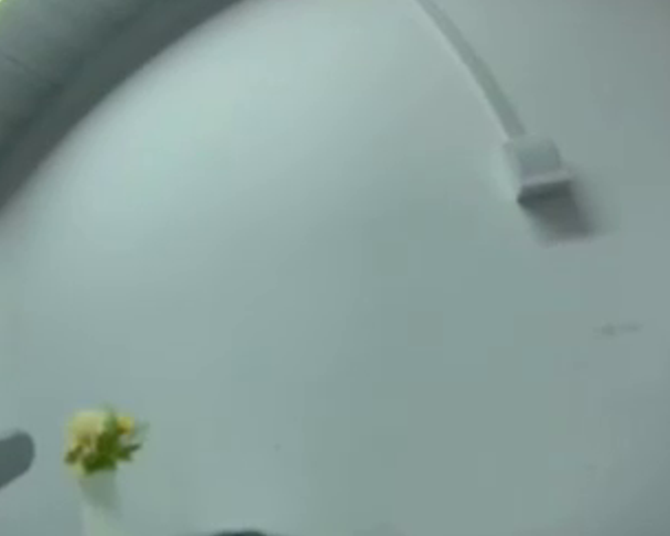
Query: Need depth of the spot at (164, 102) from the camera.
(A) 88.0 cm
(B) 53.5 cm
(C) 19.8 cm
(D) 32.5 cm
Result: (A)
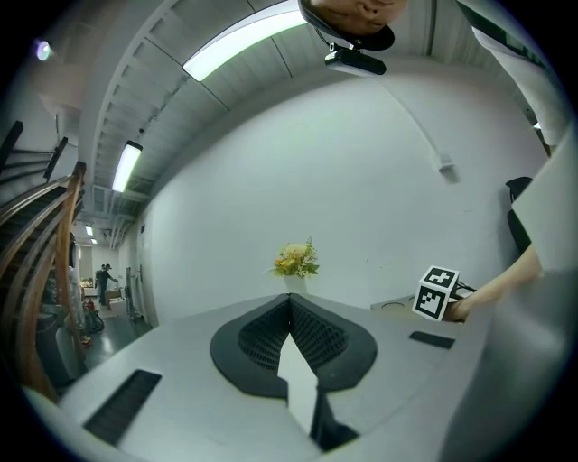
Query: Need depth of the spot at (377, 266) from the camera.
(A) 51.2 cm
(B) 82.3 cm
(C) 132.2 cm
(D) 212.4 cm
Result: (A)
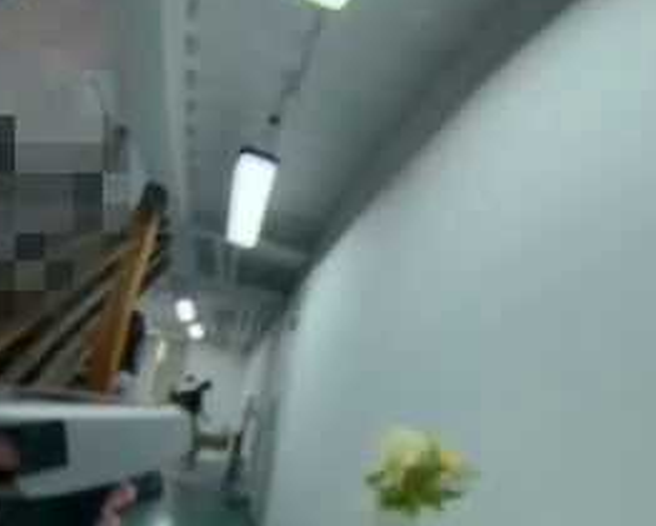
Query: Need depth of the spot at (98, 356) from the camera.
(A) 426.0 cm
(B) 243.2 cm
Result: (B)
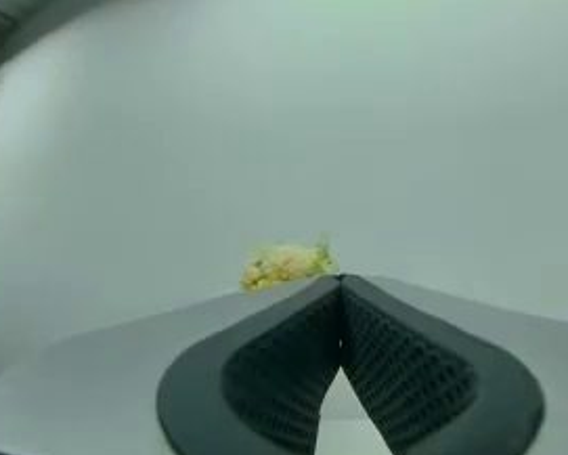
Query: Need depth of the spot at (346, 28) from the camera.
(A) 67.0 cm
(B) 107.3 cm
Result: (A)
